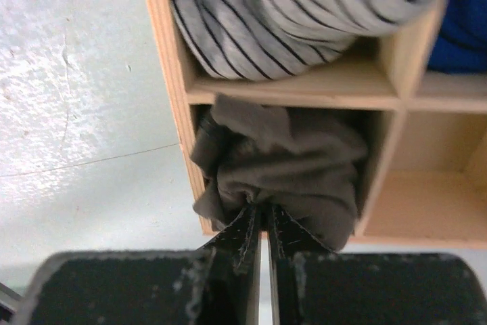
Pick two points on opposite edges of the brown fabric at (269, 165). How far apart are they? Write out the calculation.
True span: about 6.8 cm
Endpoints: (194, 148), (354, 185)
Span in pixels = sqrt((354 - 194)^2 + (185 - 148)^2) = 164 px
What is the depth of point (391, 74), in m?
0.104
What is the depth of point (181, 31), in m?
0.092
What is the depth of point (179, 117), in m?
0.106
